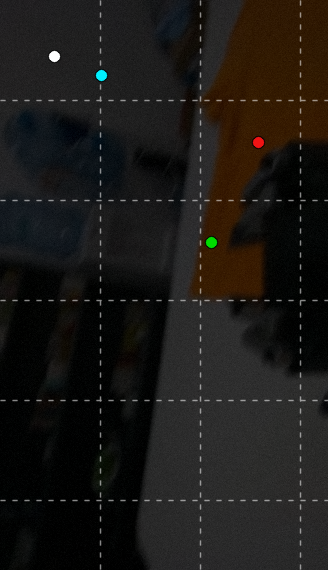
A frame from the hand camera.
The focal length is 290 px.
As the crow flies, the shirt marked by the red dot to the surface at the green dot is 15 cm.
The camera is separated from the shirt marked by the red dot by 39 cm.
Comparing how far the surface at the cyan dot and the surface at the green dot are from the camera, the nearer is the surface at the green dot.
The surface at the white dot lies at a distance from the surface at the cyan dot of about 30 cm.
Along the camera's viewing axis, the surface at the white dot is 184 cm out.
